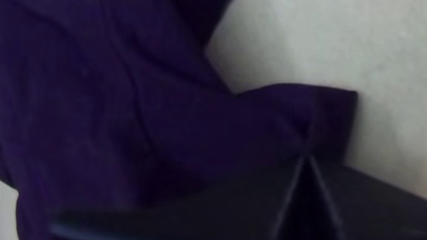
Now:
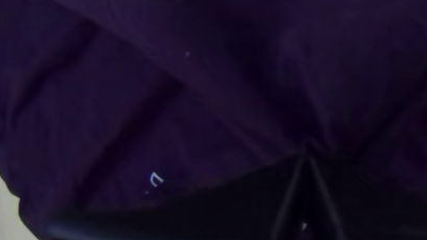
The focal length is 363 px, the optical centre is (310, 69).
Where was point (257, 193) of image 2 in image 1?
on the gripper
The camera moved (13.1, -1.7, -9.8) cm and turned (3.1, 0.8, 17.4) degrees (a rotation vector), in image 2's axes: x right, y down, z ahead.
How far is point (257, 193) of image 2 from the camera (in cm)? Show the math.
Match in image 1: it moves with the camera, so can't triangulate
Estimated depth ~ 6.7 cm
